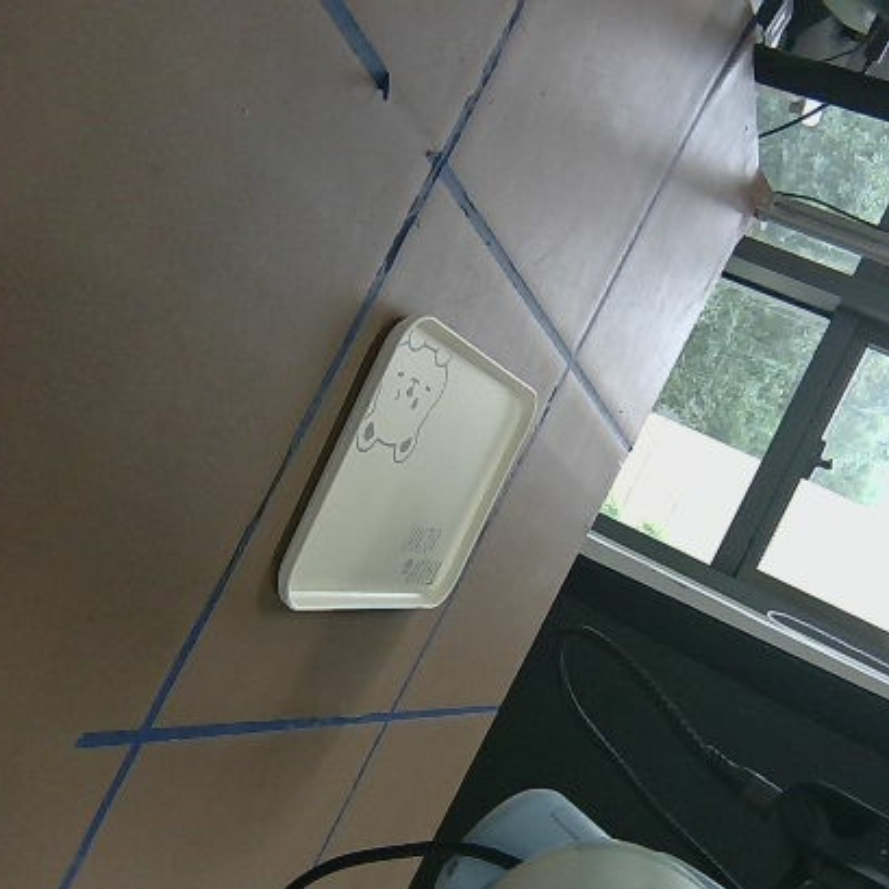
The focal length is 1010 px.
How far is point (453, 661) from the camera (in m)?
1.10
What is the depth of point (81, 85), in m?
0.38
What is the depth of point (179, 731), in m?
0.65
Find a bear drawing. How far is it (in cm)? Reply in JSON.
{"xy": [416, 374], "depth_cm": 72.0}
